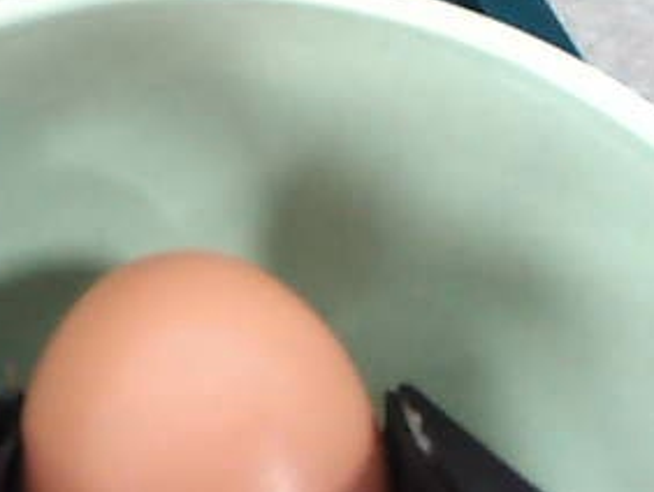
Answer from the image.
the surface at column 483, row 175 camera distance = 11.7 cm
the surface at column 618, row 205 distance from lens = 11.1 cm
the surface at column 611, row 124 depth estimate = 10.5 cm
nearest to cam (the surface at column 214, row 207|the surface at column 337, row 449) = The surface at column 337, row 449
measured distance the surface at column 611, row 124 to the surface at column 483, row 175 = 1.6 cm
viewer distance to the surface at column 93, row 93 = 10.8 cm
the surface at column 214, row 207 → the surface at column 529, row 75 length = 4.4 cm
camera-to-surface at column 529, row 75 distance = 10.5 cm
